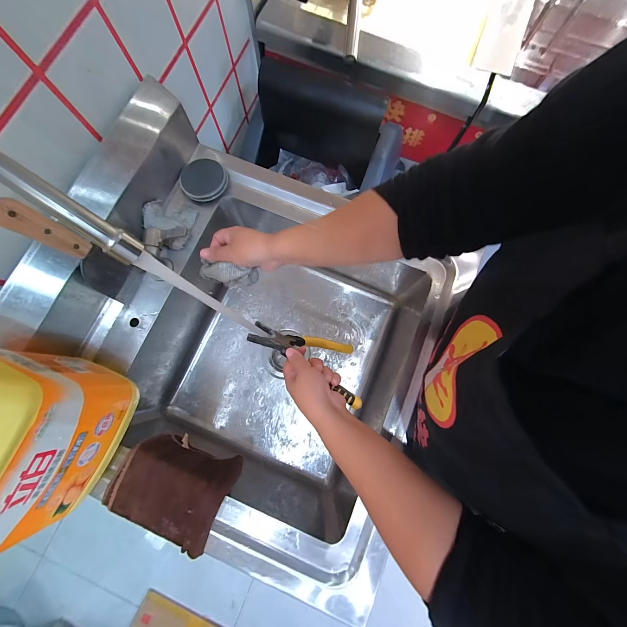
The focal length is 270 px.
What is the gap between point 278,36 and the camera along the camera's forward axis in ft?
1.92

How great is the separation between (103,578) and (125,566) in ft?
0.24

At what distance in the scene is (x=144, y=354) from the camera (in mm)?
480

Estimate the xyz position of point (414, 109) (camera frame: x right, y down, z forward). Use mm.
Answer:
(237, -477, 638)

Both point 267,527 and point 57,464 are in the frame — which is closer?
point 57,464

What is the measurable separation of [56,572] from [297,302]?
145.2 centimetres

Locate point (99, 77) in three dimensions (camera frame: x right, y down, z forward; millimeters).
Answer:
(-287, -317, 366)

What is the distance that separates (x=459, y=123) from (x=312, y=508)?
0.86 metres

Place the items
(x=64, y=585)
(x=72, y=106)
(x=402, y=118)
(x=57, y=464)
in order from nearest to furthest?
(x=57, y=464), (x=72, y=106), (x=402, y=118), (x=64, y=585)

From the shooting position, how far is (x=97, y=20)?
34.2cm

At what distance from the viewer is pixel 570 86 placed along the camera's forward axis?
0.619ft

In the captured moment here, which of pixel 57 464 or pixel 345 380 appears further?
pixel 345 380

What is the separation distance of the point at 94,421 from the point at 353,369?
0.48 m

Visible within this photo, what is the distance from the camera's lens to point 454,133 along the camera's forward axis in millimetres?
650

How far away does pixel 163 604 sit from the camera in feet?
3.43

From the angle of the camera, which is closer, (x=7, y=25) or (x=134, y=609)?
(x=7, y=25)

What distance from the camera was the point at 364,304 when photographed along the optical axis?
2.193ft

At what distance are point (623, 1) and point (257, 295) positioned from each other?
3.619 feet

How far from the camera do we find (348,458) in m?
0.29

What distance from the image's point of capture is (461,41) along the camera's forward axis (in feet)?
2.51

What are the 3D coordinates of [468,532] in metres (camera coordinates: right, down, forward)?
(0.127, 0.180, 0.223)

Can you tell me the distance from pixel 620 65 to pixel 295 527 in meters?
0.57

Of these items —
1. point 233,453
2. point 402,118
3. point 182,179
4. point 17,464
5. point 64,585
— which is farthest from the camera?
point 64,585
